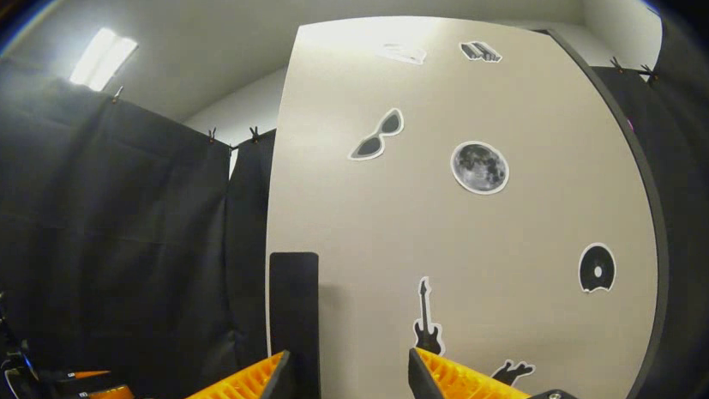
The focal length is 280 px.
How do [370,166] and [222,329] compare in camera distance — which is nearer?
[370,166]

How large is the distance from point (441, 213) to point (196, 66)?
2.482 m

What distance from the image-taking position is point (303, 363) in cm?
12.1

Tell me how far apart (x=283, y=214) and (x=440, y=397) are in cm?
16.2

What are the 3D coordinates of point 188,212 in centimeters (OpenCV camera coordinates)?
(-54.9, 3.5, 79.0)

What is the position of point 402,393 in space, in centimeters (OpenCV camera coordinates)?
(3.1, 13.4, 12.8)

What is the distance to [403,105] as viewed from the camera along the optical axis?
0.651 ft

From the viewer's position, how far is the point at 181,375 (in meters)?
0.552

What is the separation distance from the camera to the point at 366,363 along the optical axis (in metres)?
0.141

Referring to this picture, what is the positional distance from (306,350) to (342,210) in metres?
0.101

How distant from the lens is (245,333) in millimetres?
626

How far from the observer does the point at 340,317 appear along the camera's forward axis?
6.13 inches

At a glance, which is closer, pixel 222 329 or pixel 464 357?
pixel 464 357

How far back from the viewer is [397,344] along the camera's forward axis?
0.141 metres

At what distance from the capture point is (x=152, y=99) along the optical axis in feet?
5.987

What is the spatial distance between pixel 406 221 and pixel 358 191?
0.039 meters

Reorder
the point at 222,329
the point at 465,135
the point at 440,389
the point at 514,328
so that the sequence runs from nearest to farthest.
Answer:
the point at 440,389
the point at 514,328
the point at 465,135
the point at 222,329

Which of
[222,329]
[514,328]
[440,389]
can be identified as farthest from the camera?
[222,329]

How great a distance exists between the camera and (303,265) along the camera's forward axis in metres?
0.144

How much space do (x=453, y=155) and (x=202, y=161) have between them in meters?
0.962

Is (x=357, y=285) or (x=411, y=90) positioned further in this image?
(x=411, y=90)

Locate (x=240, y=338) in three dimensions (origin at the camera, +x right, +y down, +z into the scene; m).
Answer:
(-0.320, 0.432, 0.626)

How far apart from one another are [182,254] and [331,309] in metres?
0.788
